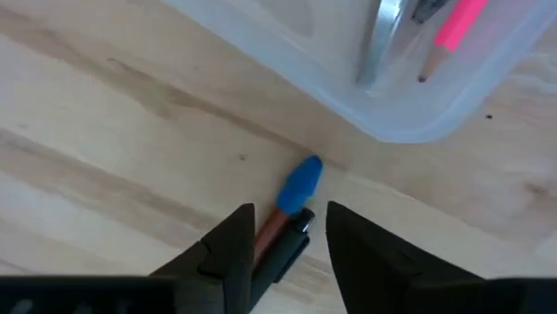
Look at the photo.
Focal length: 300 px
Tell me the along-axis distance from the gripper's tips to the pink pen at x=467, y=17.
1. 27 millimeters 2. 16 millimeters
2
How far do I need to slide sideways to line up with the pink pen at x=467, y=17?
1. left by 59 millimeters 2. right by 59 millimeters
2
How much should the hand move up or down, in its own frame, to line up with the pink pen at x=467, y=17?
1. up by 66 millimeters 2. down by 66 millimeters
1
